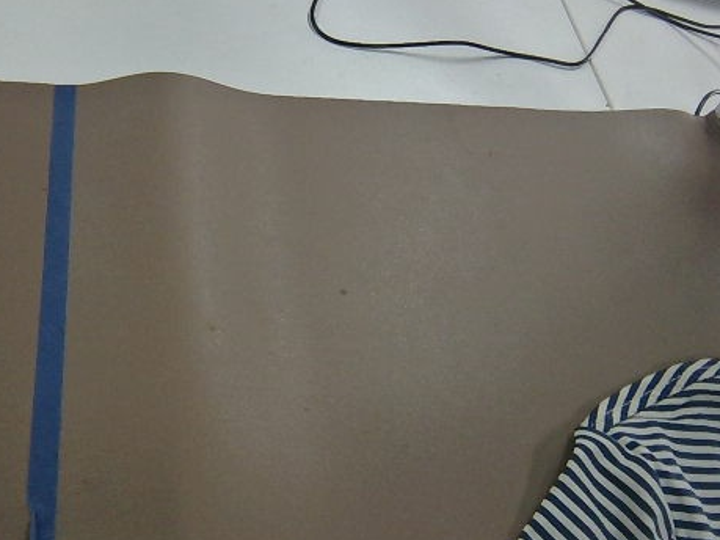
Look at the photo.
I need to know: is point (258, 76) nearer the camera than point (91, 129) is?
Nope.

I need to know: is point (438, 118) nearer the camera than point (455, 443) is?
Nope.

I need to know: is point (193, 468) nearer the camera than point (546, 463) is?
Yep.

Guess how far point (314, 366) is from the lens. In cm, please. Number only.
29.9

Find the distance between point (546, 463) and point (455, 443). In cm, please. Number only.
4.0

